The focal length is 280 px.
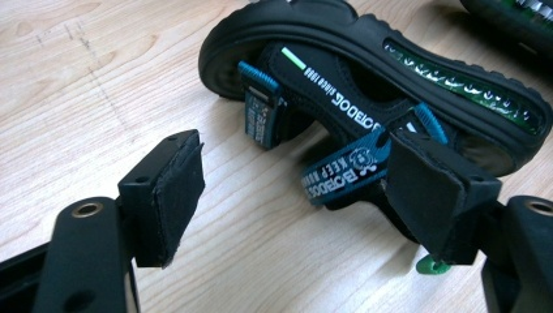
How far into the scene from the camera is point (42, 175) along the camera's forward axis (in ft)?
0.556

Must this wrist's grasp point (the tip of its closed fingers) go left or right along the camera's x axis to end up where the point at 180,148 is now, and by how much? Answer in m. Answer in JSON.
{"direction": "left", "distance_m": 0.036}

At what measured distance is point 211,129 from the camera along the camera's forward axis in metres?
0.192

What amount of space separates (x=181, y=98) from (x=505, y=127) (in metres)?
0.189

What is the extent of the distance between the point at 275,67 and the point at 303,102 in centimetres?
2.1

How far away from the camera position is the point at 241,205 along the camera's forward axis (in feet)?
0.563

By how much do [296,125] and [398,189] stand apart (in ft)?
0.304

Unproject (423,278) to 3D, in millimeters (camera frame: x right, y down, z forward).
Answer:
(85, 70, 162)

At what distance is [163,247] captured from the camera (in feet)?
0.252

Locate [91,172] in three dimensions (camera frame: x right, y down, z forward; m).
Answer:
(-0.113, 0.010, 0.173)

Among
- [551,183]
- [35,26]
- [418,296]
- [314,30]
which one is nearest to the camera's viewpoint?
[314,30]

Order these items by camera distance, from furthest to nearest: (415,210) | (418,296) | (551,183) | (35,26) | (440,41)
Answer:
(440,41) → (35,26) → (551,183) → (418,296) → (415,210)

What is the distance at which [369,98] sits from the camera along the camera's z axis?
130 mm

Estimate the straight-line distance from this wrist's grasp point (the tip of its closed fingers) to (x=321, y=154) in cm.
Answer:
8.7

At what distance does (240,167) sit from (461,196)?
0.132 m

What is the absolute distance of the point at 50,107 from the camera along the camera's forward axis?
189mm

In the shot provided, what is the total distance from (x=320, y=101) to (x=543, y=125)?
108mm

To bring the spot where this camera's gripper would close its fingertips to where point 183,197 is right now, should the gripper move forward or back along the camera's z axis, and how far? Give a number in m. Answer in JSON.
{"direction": "back", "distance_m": 0.019}

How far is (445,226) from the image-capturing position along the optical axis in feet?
0.245

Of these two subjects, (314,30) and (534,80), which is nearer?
(314,30)

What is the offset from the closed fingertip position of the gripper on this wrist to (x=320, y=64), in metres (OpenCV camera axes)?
(0.015, -0.037, 0.019)

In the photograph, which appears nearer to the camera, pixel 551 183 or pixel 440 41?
pixel 551 183

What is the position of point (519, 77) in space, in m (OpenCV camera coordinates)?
(0.205, -0.067, 0.236)

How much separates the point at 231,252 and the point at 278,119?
79 millimetres

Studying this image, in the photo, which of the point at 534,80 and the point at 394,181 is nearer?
the point at 394,181

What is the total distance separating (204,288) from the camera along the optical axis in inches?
5.94

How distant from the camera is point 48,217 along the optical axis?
160 millimetres
